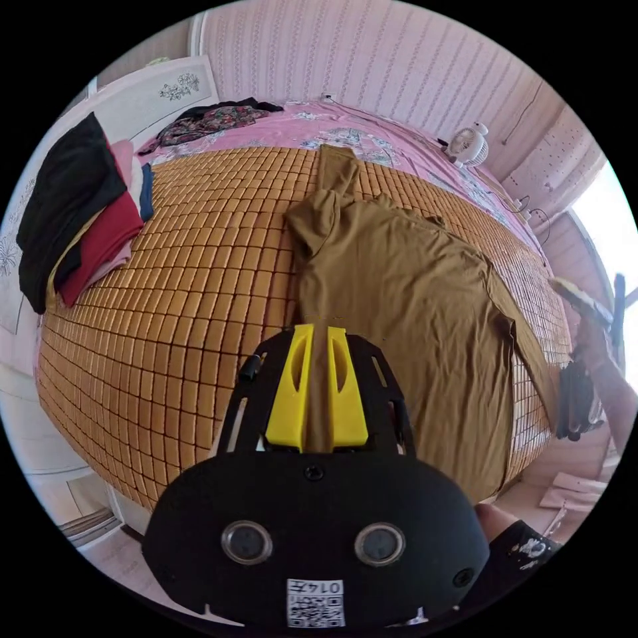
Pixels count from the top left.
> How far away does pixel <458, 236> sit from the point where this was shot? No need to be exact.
41 cm.
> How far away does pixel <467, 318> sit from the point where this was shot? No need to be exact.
33 cm.
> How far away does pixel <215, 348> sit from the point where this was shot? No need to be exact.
24 cm.
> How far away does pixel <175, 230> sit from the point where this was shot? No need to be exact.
30 cm.
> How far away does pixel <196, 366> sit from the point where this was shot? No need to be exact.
23 cm.
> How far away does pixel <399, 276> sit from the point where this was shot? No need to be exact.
33 cm.
